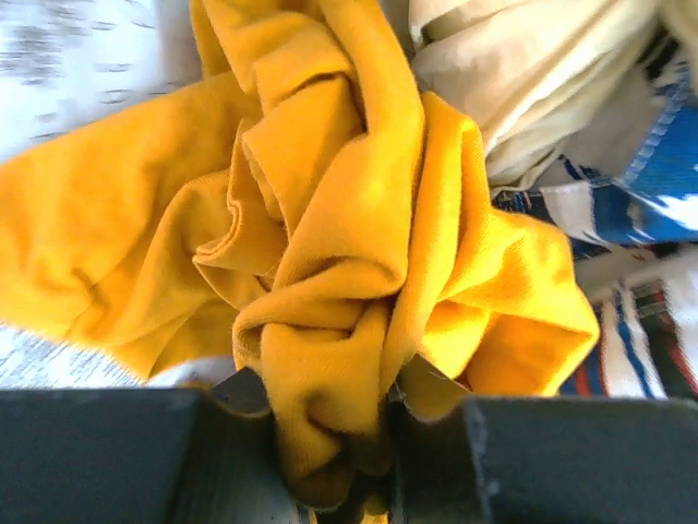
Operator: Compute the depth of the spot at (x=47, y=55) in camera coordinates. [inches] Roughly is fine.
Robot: I'd say 5in.
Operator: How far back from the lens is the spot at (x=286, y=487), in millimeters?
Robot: The camera is 72mm from the spot at (x=286, y=487).
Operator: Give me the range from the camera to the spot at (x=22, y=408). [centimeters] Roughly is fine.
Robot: 3cm.
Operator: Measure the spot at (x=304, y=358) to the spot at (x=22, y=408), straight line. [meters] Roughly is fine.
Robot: 0.05m or so.
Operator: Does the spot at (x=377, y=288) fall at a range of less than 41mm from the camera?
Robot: No.
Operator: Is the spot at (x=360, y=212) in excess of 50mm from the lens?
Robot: Yes.
